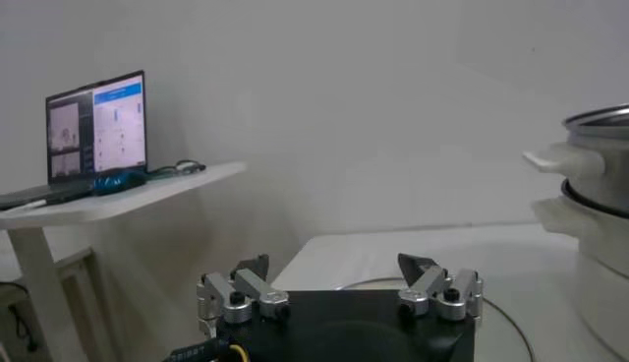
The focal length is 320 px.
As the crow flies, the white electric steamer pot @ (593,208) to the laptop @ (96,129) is 0.984 m.
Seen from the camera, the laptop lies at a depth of 0.819 m.
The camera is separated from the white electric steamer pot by 0.284 m.
